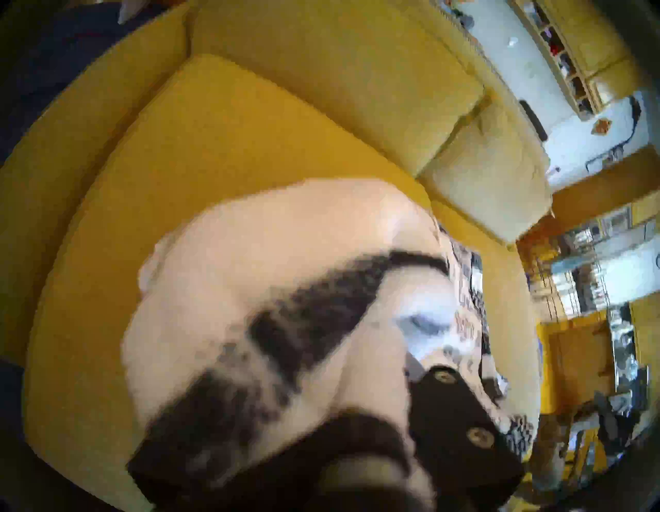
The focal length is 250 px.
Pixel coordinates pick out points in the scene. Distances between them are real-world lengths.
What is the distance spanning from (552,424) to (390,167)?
2003mm

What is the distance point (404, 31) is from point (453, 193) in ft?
1.53

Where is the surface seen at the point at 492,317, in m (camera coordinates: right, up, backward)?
(0.398, -0.147, -0.575)

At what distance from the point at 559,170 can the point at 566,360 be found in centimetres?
262.3

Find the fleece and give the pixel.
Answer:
(286,304)

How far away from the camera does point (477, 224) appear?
81.8 centimetres

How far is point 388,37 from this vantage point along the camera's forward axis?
425mm

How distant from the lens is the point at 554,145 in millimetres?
2332

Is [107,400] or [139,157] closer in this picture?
[107,400]

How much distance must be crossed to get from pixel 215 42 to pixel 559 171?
3.91 metres

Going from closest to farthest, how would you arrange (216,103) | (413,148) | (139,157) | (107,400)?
(107,400) → (139,157) → (216,103) → (413,148)

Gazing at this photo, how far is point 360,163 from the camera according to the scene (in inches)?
18.68

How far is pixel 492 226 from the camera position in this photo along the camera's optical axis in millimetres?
837

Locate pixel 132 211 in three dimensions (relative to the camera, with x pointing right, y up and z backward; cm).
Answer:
(-20.0, 4.6, -22.8)

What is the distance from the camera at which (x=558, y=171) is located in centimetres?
265.8

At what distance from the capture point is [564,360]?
115.37 inches

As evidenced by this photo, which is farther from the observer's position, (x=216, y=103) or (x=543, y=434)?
(x=543, y=434)

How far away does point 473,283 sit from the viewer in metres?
0.51
